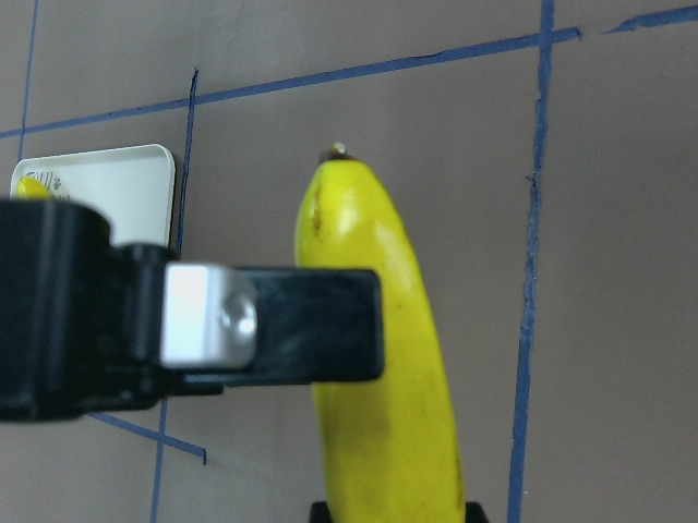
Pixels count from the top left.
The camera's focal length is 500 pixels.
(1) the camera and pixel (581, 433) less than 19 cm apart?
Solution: no
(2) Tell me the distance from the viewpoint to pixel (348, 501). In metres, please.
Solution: 0.125
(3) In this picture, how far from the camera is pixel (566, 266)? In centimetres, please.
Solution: 37.0
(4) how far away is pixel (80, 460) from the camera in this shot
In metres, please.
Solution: 0.662
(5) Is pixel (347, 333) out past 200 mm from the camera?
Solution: no
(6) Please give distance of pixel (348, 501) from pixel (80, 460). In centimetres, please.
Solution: 67.6
